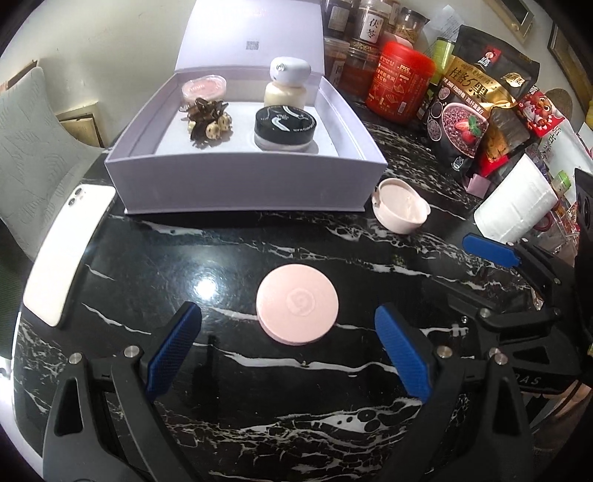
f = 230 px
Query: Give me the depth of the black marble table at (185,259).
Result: 6.2 inches
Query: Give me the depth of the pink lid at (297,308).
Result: 5.1 inches
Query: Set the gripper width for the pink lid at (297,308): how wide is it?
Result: 2.0 inches
